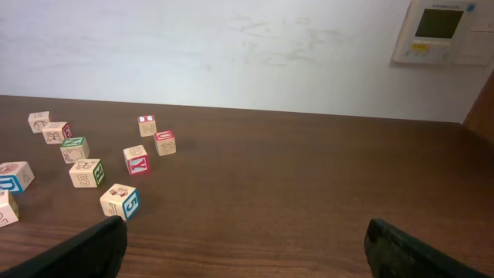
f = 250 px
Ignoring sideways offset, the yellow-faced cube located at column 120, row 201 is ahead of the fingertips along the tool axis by 16.3 centimetres.
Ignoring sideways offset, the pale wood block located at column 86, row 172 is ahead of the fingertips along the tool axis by 21.7 centimetres.
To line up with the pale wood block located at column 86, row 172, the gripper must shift left.
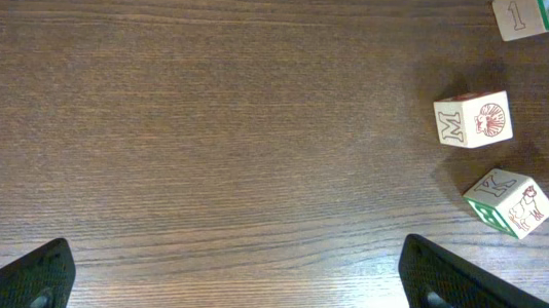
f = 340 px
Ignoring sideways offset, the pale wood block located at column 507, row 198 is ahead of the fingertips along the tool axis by 10.2 centimetres.
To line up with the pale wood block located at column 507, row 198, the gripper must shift right.
